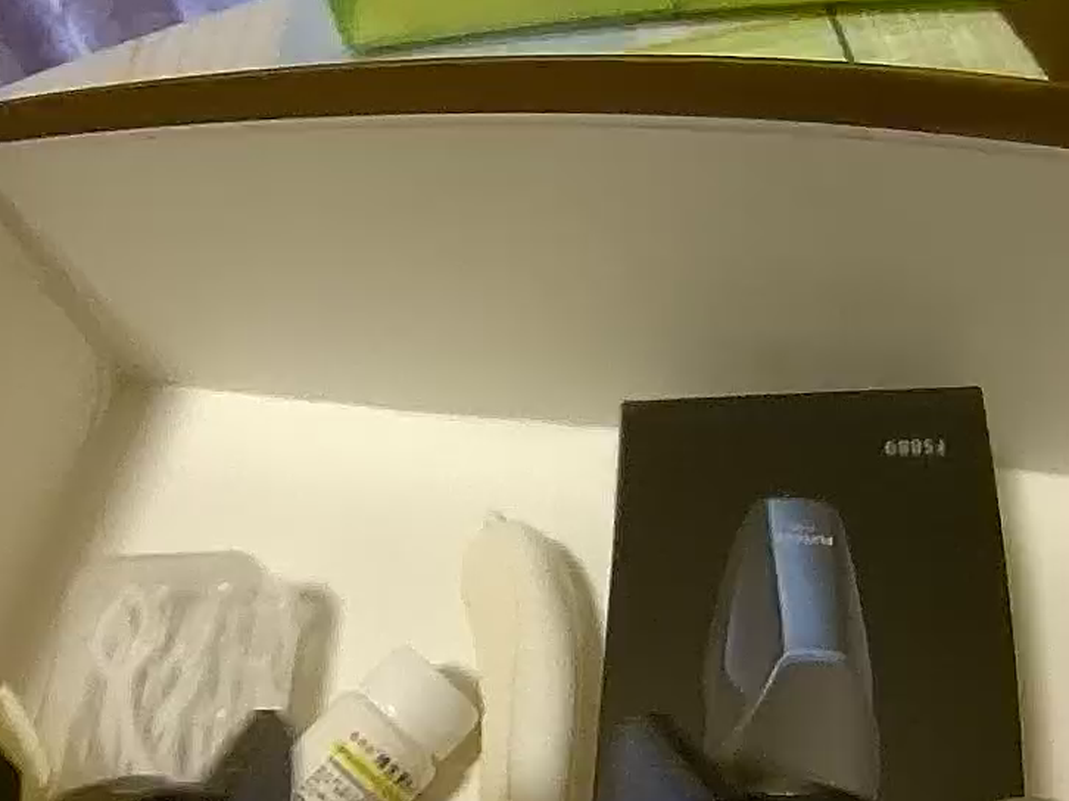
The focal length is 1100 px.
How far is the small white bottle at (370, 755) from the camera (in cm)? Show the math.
Actual span ≈ 2.7 cm
Edges: (322, 714), (417, 796)
Span in the image = √((417 − 322)² + (796 − 714)²) = 125 px
Depth = focal length × actual span / span in the image = 1100 × 2.7 / 125 = 23.8 cm
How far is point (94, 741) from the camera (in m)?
0.250
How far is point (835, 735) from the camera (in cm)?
18.5
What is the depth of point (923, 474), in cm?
20.7
